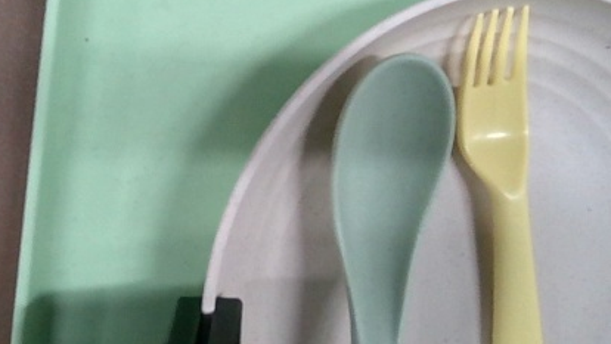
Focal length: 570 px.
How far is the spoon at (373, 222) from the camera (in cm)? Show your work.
Physical size: about 7.8 cm
Opposite edges: (351, 320), (413, 55)
Size in pixels = sqrt((413 - 351)^2 + (320 - 55)^2) = 272 px
Distance from the camera = focal length * physical size / size in pixels = 570 * 7.8 / 272 = 16.3 cm
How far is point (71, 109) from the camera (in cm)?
15.5
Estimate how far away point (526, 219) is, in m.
0.183
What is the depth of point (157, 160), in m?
0.164
